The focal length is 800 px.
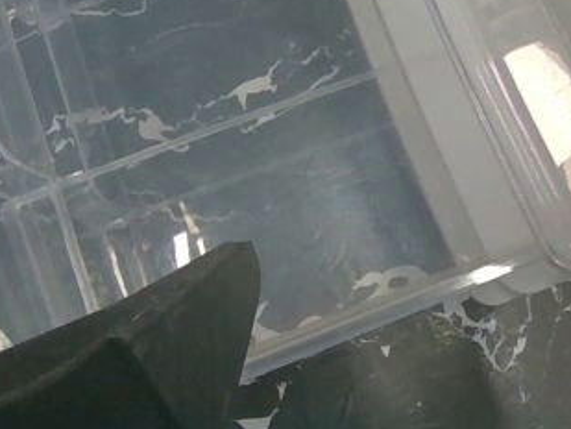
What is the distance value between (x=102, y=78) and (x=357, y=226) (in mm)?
109

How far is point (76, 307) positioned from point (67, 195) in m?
0.040

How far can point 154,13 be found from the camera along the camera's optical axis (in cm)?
31.9

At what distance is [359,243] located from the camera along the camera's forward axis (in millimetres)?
298

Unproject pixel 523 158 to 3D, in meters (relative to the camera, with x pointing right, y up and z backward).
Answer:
(0.089, 0.021, -0.290)

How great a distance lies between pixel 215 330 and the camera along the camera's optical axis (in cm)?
13.3

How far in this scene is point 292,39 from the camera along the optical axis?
312 mm

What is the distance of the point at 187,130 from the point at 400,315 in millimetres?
104

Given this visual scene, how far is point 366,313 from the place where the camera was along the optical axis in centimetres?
29.2

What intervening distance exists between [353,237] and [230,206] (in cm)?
4.6

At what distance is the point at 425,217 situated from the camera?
0.973 feet

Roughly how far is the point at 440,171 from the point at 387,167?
20mm

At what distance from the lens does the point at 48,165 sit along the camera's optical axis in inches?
12.33

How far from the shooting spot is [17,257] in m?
0.309

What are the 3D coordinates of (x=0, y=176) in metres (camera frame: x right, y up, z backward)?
(-0.098, 0.014, -0.314)

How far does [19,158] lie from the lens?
1.033 feet

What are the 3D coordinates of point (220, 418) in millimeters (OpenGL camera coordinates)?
(-9, -33, -137)

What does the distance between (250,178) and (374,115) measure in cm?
5.1
